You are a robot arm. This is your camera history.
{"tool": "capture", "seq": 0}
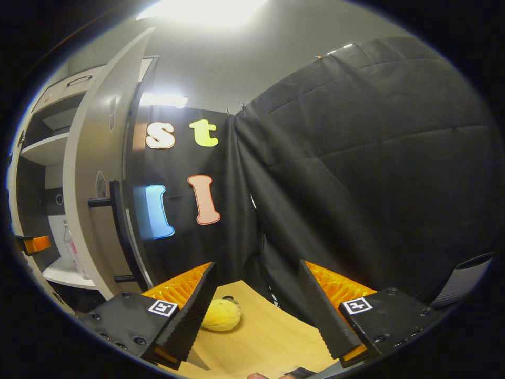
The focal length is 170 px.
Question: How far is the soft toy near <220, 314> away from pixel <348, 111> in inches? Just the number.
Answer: 39.9

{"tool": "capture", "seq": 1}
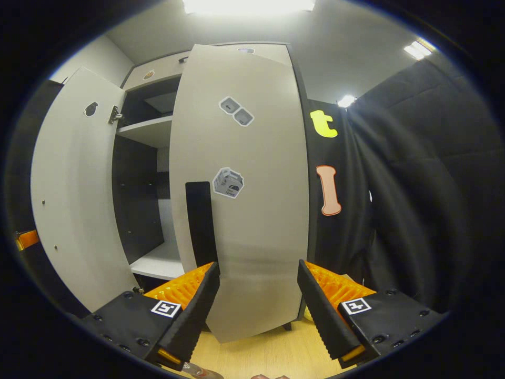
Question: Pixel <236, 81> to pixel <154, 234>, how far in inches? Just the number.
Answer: 22.0

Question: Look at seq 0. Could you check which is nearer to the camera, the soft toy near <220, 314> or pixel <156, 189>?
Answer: soft toy near <220, 314>

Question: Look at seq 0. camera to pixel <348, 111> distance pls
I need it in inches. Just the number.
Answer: 21.6

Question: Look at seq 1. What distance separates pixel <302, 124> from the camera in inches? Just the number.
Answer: 12.0

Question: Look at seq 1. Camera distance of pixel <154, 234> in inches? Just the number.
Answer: 19.0

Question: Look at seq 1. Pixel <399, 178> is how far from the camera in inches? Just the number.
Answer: 25.3

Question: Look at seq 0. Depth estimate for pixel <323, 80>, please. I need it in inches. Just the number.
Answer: 24.3

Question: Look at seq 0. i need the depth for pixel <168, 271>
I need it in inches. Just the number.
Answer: 25.9

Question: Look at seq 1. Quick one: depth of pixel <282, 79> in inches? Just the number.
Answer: 11.8

